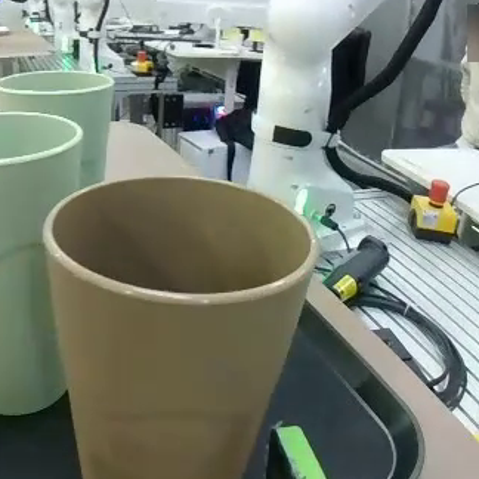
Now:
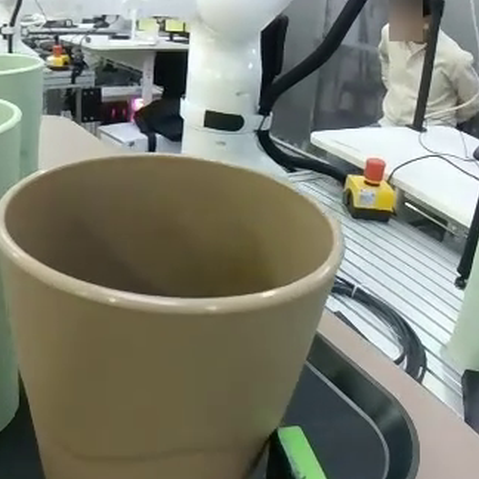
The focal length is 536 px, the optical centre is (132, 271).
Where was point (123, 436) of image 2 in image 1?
[125, 396]
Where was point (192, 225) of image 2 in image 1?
[211, 238]
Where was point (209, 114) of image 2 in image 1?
[278, 129]
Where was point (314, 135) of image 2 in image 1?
[385, 153]
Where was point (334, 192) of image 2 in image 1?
[401, 212]
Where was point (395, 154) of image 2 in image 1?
[461, 177]
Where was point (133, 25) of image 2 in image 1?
[217, 34]
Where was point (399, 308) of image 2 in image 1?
[448, 329]
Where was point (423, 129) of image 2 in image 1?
out of view
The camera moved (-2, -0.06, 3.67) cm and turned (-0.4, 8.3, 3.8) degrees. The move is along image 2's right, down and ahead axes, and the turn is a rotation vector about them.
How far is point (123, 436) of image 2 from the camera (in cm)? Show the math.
Same point in image 1: (125, 396)
Lens distortion: too large to triangulate
Depth by eye ≈ 11.7 cm
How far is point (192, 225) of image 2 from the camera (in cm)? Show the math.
Same point in image 1: (211, 238)
Lens distortion: small
Corrected for the turn = (211, 238) rotated by (0.4, -8.3, -3.8) degrees = (130, 232)
Disparity in x = 130 − 192 = -62 px
Pixels from centre = 130 − 132 = -2 px
Depth = (focal length × move right − pixels from centre × move ahead) / disparity = (536 × (-2) − (-2) × 3.67) / (-62) = (-1072 − (-7.34)) / (-62) = -1064.66 / (-62) = 17.2 cm
